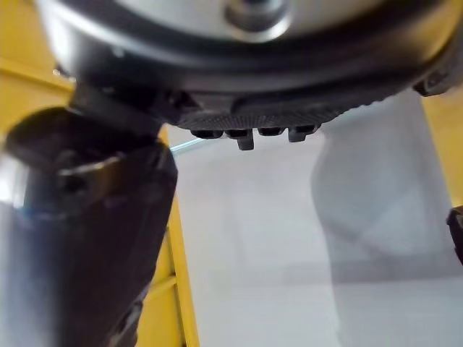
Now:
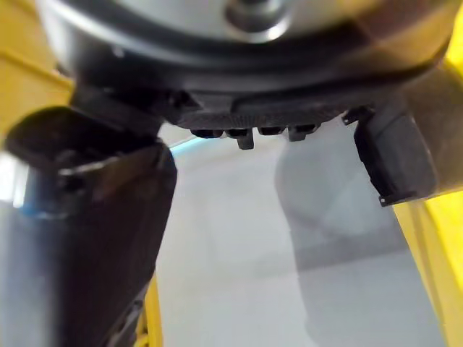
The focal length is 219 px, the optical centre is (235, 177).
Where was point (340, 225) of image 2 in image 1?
[385, 242]
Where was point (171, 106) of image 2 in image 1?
on the gripper
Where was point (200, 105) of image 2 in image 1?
on the gripper
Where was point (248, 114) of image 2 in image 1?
on the gripper
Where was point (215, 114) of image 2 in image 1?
on the gripper
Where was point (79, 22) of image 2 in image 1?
moved
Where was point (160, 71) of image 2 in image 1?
on the gripper
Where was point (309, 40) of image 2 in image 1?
on the gripper
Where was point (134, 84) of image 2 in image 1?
on the gripper
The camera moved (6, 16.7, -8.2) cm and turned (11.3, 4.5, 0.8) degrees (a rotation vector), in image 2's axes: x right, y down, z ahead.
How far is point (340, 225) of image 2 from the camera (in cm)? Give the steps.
Same point in image 1: (385, 242)
Lens distortion: small
With the camera's turn undone = (385, 242) rotated by (-11.3, -4.5, -0.8) degrees = (373, 286)
Parallax in y = 286 − 225 = 61 px
Pixels from centre = 286 − 177 = 109 px
Depth = (focal length × move down − pixels from centre × move ahead) / parallax = (219 × 16.7 − 109 × (-8.2)) / 61 = (3657.3 − (-893.8)) / 61 = 4551.1 / 61 = 74.6 cm
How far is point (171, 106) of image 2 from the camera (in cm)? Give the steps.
Same point in image 1: it moves with the camera, so can't triangulate
Depth by eye ≈ 5.9 cm
